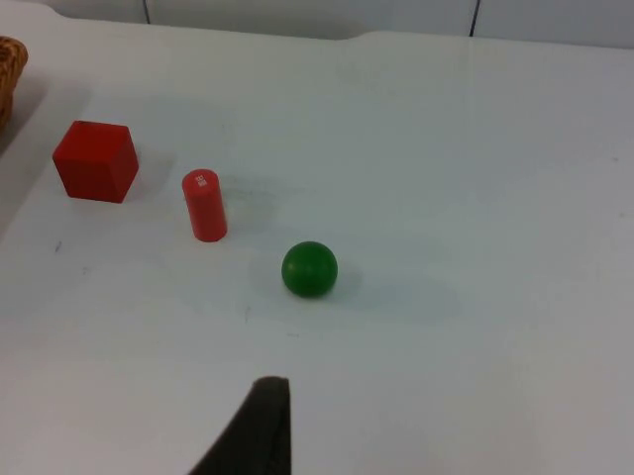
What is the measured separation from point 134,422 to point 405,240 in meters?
0.257

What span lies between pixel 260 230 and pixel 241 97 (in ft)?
0.634

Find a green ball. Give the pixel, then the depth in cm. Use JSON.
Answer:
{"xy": [309, 269], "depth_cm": 45.1}

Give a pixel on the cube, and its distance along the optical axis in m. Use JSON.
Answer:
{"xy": [96, 161], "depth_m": 0.504}

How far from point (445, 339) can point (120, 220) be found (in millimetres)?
292

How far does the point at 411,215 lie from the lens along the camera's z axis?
1.751ft

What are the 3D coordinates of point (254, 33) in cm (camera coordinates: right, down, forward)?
(-7.7, -27.5, 75.4)

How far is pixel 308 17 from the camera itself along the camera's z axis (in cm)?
73.0

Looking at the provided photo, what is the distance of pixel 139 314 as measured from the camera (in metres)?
0.463

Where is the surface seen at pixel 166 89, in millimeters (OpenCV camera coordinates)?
(-159, -177, 651)

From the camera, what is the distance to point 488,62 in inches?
27.12

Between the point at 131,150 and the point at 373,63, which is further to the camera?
the point at 373,63

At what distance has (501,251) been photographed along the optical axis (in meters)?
0.506

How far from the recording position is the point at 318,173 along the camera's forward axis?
0.568m

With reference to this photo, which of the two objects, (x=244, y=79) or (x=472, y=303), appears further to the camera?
(x=244, y=79)

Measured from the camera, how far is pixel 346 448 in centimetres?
39.6

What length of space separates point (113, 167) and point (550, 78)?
18.58 inches

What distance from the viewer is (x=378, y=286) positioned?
48.2cm

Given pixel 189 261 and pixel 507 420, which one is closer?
pixel 507 420
